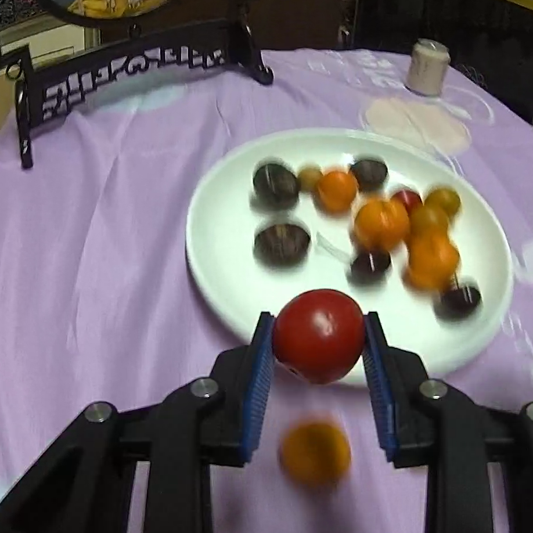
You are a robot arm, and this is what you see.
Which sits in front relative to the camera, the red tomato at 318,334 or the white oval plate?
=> The nearer one is the red tomato.
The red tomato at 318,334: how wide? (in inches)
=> 1.1 in or so.
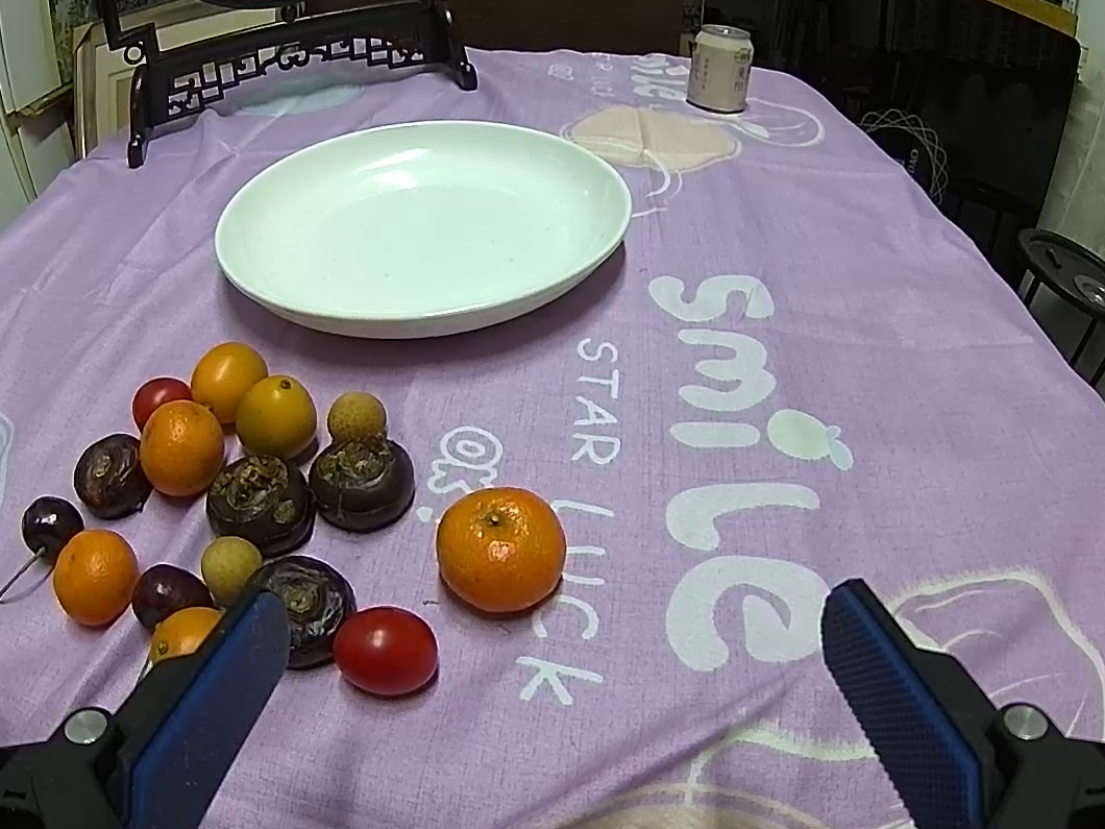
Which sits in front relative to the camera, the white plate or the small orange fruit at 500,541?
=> The nearer one is the small orange fruit.
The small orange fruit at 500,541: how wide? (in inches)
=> 1.7 in or so.
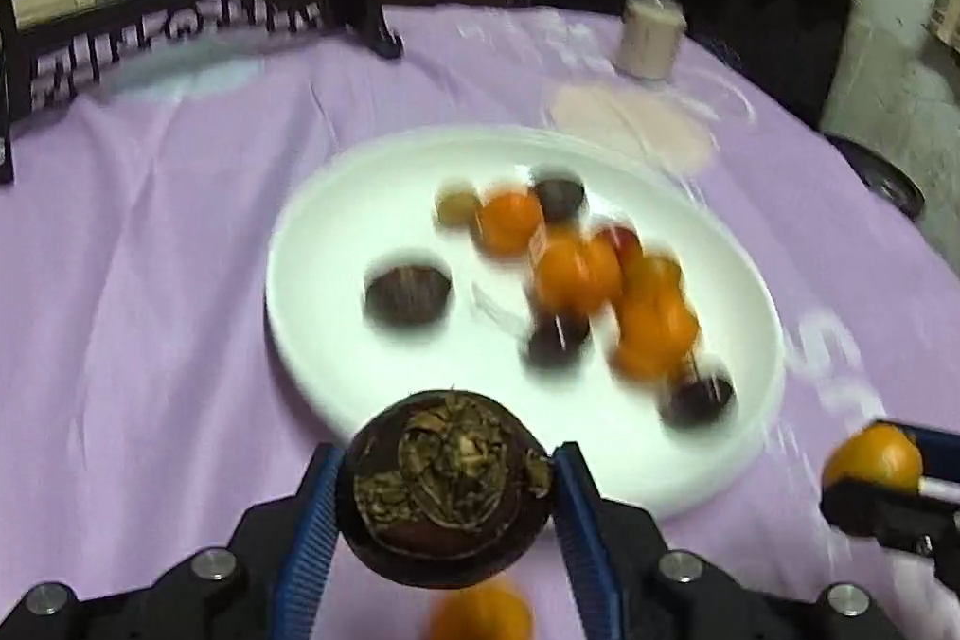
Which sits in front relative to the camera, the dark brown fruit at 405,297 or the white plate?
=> The nearer one is the dark brown fruit.
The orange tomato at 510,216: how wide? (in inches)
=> 1.4 in or so.
